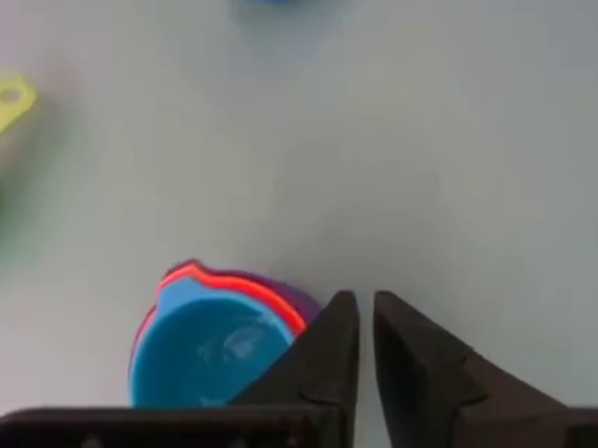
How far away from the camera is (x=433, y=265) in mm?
216

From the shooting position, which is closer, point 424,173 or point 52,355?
point 424,173

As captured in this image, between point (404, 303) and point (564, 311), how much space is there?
141mm

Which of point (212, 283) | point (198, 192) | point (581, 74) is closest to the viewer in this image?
point (212, 283)

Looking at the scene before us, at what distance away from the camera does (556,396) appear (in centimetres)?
19.6

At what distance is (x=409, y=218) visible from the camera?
0.221 meters

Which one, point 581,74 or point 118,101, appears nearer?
point 581,74

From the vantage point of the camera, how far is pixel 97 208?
26.7 cm

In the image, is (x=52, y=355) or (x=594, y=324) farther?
(x=52, y=355)

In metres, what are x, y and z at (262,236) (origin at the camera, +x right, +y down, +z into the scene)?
(-0.018, 0.007, 0.239)

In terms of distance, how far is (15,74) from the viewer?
0.962 ft

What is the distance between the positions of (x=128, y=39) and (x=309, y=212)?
14.9cm

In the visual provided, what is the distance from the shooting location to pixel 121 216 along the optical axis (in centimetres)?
26.3

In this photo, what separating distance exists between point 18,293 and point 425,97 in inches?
9.88

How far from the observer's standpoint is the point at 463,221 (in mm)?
214

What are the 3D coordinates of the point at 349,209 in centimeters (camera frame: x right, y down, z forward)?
(2.5, -0.7, 22.9)

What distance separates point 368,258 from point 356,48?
107 millimetres

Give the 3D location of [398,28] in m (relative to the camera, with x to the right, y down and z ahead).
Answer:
(0.050, -0.098, 0.232)

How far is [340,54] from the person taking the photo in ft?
0.783

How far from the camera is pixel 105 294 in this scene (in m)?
0.260

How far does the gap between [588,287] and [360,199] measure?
0.357 ft

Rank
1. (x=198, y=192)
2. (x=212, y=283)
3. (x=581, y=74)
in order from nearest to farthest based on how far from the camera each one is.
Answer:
(x=212, y=283) → (x=581, y=74) → (x=198, y=192)

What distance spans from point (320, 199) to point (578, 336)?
13.2 centimetres
